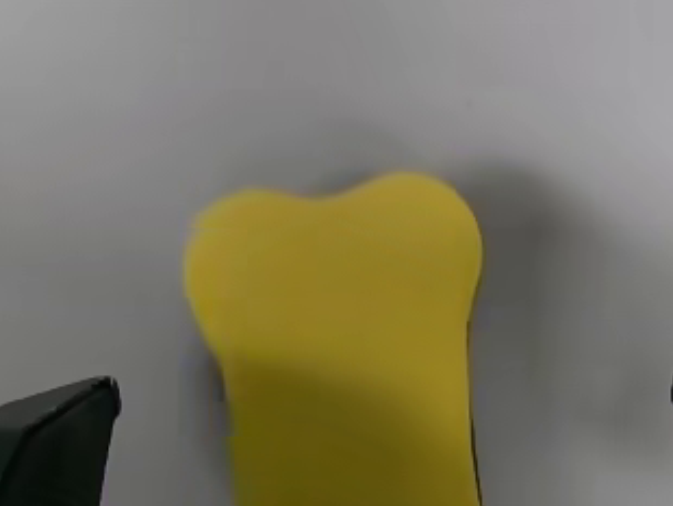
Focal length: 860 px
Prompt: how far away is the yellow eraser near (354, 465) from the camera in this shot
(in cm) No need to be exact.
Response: 10

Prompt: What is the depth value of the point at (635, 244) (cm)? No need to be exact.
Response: 12

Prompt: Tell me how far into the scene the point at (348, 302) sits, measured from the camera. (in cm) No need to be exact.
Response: 11

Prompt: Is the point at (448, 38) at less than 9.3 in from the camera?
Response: Yes.

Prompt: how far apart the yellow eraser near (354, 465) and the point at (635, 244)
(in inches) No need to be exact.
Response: 2

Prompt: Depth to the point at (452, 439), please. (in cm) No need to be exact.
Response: 10

